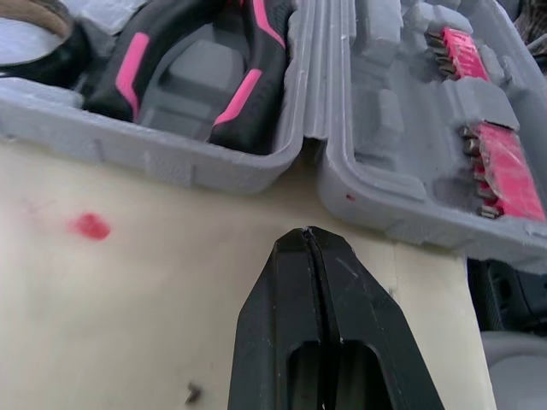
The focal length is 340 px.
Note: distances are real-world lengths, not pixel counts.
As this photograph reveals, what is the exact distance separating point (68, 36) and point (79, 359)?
0.090 meters

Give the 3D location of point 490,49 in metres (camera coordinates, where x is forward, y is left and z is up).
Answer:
(0.176, -0.109, 0.082)

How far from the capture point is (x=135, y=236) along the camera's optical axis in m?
0.091

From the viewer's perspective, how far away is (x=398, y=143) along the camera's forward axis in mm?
129

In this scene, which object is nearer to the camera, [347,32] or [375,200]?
[375,200]

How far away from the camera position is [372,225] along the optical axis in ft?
0.350

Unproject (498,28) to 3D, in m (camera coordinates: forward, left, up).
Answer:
(0.200, -0.129, 0.105)

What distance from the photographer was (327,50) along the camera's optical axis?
12.7cm

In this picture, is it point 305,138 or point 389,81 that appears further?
point 389,81

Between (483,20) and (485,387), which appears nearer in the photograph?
(485,387)

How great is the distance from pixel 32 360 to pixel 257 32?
11.8cm

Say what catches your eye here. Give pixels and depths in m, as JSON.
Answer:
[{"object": "hinge", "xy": [307, 128], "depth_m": 0.102}]

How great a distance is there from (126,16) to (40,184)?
0.061 metres

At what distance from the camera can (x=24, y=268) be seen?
8.0 centimetres

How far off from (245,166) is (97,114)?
0.042 metres

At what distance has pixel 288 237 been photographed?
0.316 ft

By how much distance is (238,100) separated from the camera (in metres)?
0.099

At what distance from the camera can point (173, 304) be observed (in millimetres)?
85
